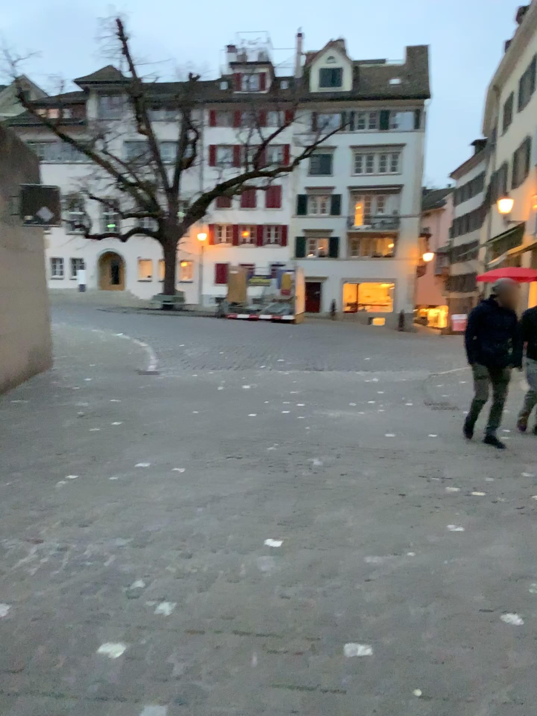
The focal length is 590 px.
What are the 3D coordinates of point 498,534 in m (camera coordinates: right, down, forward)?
(1.42, 1.13, 3.64)

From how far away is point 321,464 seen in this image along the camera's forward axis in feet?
16.0

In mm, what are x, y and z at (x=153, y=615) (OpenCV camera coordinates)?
(-478, 1116, 2486)

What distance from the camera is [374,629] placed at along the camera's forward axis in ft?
8.16

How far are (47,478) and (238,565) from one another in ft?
5.92

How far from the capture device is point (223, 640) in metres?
2.35

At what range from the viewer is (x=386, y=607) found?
8.78 ft

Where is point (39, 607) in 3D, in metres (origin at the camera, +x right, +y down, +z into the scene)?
(-0.97, 1.09, 2.50)

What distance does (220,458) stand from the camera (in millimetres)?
4855

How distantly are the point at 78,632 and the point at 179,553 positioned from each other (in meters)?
0.81

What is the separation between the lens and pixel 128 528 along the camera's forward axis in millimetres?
3381

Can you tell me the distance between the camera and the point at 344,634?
244 centimetres

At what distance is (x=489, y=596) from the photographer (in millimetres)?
2857

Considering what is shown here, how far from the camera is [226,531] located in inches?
135

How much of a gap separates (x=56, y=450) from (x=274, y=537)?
87.9 inches

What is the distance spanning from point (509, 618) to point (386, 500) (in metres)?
1.50
